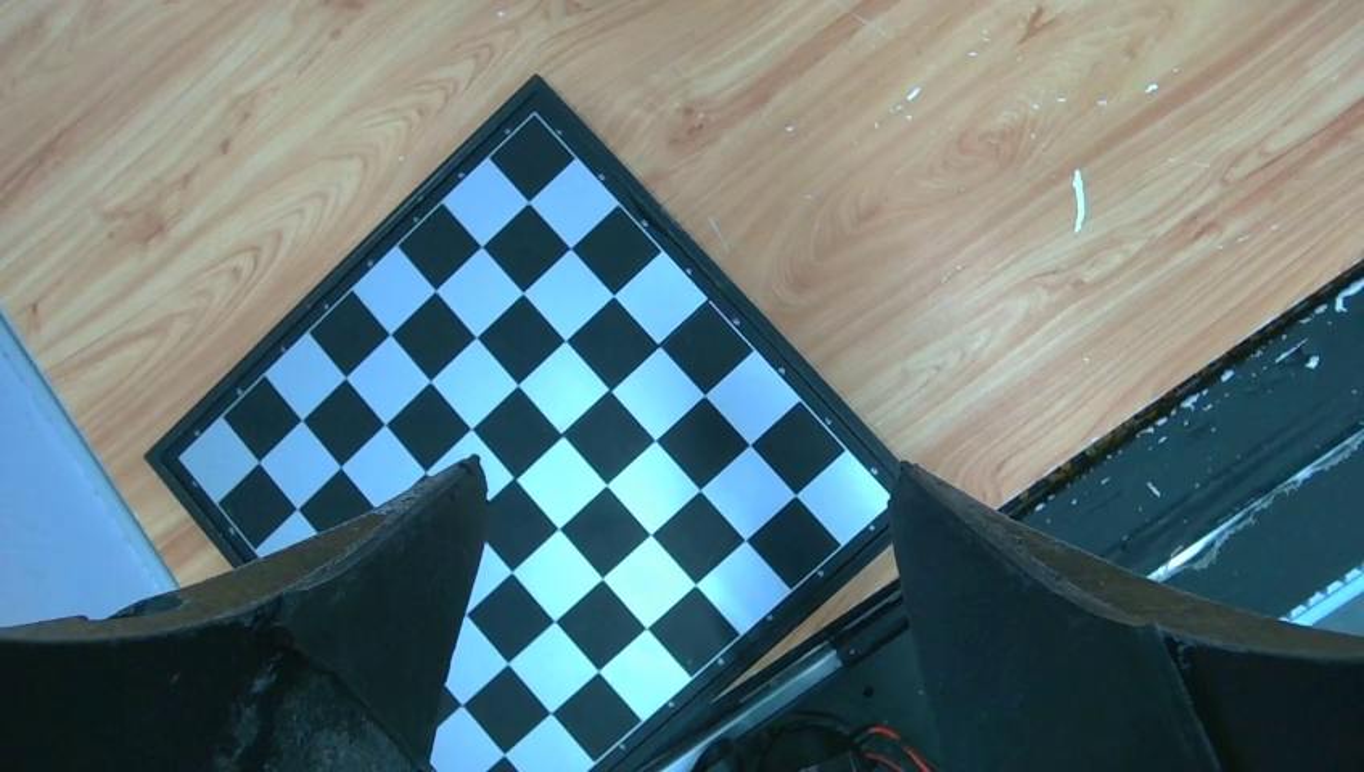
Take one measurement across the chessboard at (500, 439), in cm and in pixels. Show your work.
Physical span ≈ 31.3 cm
Endpoints: (338, 267), (727, 681)
Span in pixels = √((727 - 338)² + (681 - 267)²) = 568 px
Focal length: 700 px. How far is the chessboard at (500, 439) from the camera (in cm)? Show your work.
Distance = focal length · physical span / span in pixels = 700 · 31.3 / 568 = 38.6 cm
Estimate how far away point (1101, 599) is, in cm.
8.0
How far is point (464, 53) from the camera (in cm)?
40.7
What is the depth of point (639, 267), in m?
0.374
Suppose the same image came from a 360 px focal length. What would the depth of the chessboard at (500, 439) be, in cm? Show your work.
Distance = focal length · physical span / span in pixels = 360 · 31.3 / 568 = 19.8 cm
